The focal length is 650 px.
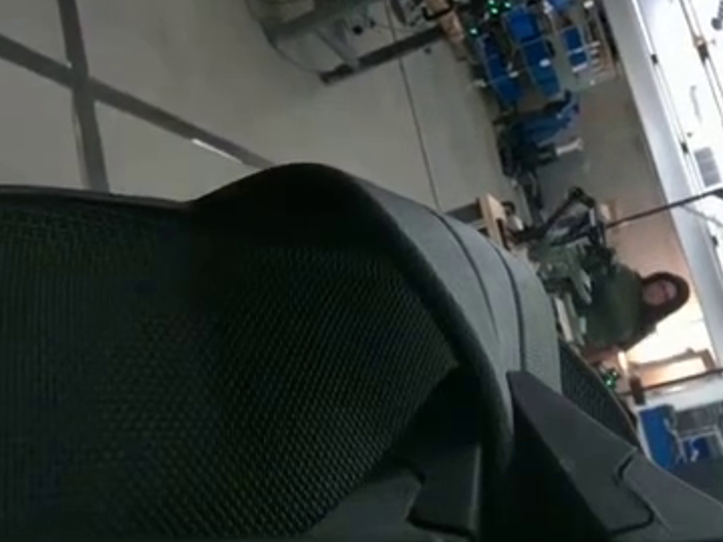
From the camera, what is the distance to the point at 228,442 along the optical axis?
0.402 feet

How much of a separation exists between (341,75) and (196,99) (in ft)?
4.78

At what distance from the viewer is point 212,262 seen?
130 mm

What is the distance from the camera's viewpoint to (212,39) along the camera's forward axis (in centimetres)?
286.3

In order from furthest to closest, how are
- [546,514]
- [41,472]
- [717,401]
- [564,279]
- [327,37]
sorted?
1. [717,401]
2. [327,37]
3. [564,279]
4. [41,472]
5. [546,514]

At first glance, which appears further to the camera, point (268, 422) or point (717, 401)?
point (717, 401)

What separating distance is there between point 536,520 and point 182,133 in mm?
2535

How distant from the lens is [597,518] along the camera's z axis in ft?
0.19

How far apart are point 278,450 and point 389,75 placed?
5.20 meters

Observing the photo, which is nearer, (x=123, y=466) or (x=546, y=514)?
(x=546, y=514)

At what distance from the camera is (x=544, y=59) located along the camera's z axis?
17.104 ft

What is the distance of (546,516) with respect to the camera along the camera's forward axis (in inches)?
2.94

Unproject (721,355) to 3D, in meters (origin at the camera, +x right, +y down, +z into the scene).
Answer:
(2.384, 0.559, 4.071)

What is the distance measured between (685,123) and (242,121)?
3.39 meters

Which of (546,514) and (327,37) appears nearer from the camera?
(546,514)

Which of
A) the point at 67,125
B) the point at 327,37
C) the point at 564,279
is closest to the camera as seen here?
the point at 67,125

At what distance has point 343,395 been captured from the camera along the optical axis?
0.415 feet

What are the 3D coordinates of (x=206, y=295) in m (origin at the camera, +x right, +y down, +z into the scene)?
(-0.029, 0.005, 0.129)

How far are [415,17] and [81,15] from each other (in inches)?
84.09

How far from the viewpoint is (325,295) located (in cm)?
13.0

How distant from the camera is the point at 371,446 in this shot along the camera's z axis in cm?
12.6

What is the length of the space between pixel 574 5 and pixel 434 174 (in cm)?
178.2

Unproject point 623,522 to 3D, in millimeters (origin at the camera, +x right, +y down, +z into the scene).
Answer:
(24, 23, 57)
